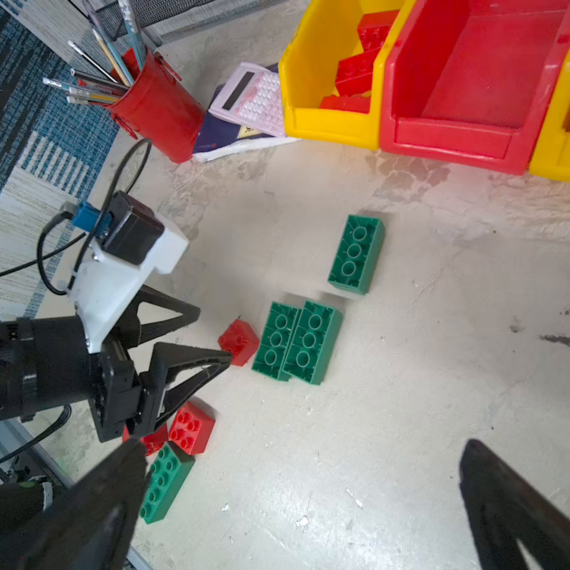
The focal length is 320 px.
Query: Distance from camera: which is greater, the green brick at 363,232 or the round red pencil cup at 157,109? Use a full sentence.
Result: Of the green brick at 363,232 and the round red pencil cup at 157,109, the one with the larger depth is the round red pencil cup.
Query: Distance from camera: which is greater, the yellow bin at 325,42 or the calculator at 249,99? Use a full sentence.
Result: Of the yellow bin at 325,42 and the calculator at 249,99, the one with the larger depth is the calculator.
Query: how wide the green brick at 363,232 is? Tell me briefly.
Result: The green brick at 363,232 measures 4 cm across.
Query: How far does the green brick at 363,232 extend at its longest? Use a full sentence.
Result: In real life, the green brick at 363,232 is about 7 cm long.
